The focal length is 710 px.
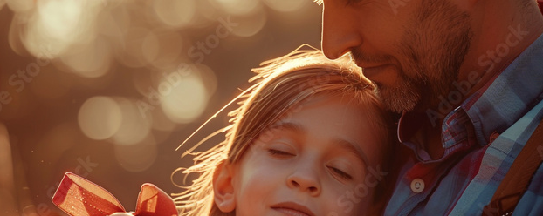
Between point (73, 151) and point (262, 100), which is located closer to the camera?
point (262, 100)

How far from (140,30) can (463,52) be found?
10329mm

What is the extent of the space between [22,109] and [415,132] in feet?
23.8

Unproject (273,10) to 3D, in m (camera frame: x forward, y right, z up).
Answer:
(14.85, 0.04, 2.04)

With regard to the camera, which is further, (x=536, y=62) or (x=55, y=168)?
(x=55, y=168)

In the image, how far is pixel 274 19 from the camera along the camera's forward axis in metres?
14.8

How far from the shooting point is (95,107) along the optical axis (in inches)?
421

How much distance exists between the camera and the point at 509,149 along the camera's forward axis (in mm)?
2057

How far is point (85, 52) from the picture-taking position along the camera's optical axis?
1068 cm

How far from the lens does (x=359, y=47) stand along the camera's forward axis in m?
2.42

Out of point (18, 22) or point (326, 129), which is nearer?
point (326, 129)

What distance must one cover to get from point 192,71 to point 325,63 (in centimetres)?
955

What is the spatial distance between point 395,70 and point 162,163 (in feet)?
27.6

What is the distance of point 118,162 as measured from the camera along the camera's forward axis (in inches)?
377

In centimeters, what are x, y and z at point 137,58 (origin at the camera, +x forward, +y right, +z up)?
(1197, -229, 84)

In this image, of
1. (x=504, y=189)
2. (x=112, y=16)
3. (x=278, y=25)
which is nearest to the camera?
(x=504, y=189)

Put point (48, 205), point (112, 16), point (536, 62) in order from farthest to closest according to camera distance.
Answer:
point (112, 16)
point (48, 205)
point (536, 62)

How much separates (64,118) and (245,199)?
24.4ft

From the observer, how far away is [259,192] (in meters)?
2.47

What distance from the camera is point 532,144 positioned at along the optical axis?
191 centimetres

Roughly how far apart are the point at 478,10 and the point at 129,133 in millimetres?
8045

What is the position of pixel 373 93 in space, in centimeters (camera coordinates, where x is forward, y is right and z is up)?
(270, 38, 5)

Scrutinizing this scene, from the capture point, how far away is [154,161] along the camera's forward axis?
34.3 ft
